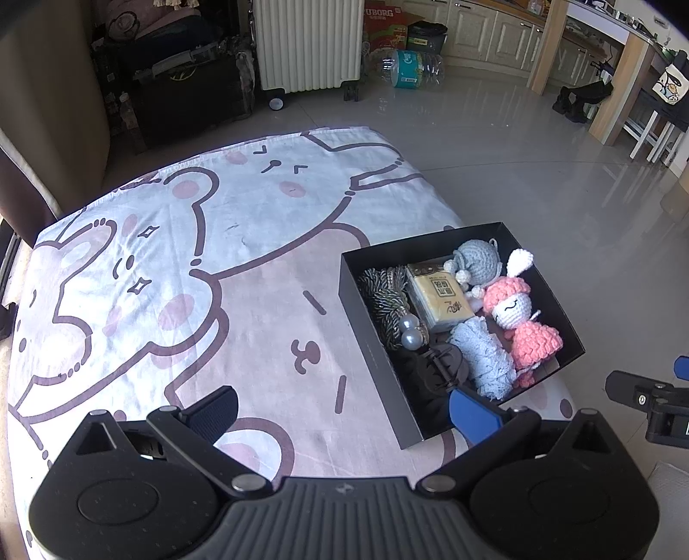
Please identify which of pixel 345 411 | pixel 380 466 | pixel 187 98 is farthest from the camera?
pixel 187 98

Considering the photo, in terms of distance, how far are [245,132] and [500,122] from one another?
93.5 centimetres

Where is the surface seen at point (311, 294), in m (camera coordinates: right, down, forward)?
(-0.034, -0.022, 0.346)

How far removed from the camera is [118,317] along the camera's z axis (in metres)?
0.324

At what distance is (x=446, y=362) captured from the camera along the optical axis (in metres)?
0.263

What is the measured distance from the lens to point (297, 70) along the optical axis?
0.825 metres

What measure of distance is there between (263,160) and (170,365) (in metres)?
0.355

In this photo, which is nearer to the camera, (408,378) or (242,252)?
(408,378)

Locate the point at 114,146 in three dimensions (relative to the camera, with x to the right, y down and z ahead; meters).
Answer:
(-0.830, -0.610, 0.827)

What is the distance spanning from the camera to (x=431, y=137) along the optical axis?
853 mm

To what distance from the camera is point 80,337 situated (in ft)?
1.017

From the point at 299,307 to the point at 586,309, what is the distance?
2.078ft

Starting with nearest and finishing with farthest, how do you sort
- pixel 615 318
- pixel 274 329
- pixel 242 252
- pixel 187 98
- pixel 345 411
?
pixel 345 411, pixel 274 329, pixel 242 252, pixel 615 318, pixel 187 98

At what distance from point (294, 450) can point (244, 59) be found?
1041mm

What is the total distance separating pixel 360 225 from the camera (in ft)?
1.317

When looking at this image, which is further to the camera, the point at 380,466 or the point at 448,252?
the point at 448,252

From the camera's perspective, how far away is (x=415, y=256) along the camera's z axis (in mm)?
330

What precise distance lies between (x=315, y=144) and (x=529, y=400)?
498mm

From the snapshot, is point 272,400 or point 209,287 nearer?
point 272,400

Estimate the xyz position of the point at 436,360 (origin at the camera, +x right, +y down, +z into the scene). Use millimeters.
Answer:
(78, 38, 261)

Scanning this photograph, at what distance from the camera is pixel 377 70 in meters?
1.042

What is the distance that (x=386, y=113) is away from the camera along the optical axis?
36.24 inches

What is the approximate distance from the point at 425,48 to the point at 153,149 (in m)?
1.205
